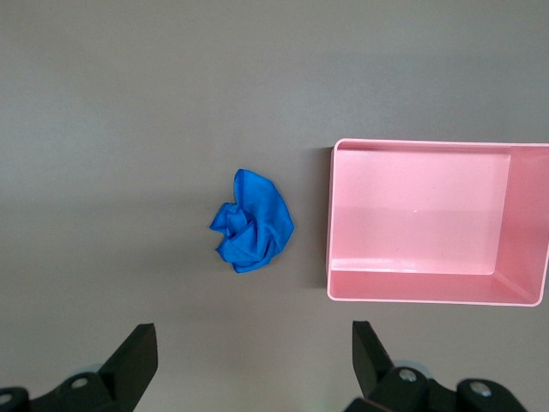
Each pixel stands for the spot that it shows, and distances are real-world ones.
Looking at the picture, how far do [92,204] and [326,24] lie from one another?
51.2cm

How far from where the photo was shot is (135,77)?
559 mm

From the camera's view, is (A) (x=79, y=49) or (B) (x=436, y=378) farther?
(B) (x=436, y=378)

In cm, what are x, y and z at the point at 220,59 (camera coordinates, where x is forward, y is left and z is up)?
(54.9, 9.4, 24.5)

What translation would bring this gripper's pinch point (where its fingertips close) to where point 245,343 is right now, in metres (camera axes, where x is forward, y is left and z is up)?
(0.472, 0.048, -0.202)

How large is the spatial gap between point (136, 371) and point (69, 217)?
579mm

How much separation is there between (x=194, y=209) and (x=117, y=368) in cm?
49.3

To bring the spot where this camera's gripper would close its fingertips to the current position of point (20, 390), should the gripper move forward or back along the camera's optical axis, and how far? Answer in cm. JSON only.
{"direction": "back", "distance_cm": 6.3}

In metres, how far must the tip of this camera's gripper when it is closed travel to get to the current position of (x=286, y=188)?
0.43

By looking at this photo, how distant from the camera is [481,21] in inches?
20.68

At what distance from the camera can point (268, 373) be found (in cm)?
64.4

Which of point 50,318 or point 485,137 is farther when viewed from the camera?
point 50,318

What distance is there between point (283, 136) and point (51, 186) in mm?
428

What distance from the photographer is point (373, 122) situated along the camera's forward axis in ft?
1.83

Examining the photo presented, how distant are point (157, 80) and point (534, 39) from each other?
24.30 inches

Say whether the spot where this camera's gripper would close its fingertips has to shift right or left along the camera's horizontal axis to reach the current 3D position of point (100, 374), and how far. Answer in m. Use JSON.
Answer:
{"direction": "left", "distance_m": 0.050}

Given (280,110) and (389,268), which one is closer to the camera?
(280,110)

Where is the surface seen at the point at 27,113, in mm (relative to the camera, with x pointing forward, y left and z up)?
(575, 435, 164)

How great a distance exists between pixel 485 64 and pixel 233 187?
1.513ft

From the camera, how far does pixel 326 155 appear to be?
1.869 ft

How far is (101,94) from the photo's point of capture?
0.56 m

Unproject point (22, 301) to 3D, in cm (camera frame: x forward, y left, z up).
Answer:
(63.6, 49.1, -18.3)

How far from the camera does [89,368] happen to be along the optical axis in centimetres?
65.5

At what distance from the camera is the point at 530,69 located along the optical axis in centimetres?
53.5

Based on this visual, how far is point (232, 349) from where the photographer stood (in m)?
0.64
